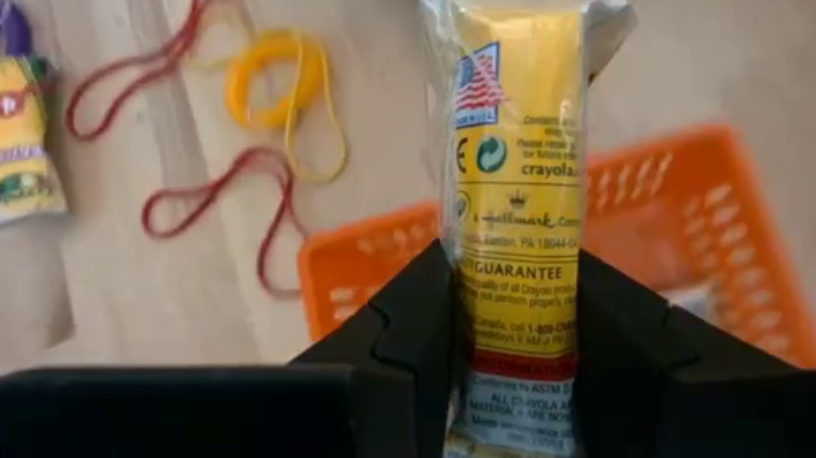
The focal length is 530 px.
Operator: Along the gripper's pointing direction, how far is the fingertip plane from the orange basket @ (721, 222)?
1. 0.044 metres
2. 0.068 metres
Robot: 2. 0.068 metres
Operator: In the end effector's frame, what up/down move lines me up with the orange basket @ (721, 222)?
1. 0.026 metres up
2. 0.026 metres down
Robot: 2. 0.026 metres down
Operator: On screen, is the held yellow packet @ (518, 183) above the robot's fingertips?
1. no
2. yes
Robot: 2. yes
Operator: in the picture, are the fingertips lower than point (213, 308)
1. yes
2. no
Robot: 2. no
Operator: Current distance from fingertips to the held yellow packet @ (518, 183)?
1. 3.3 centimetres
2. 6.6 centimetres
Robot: 1. 3.3 centimetres
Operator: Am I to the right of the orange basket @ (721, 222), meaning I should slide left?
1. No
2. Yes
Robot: 1. No
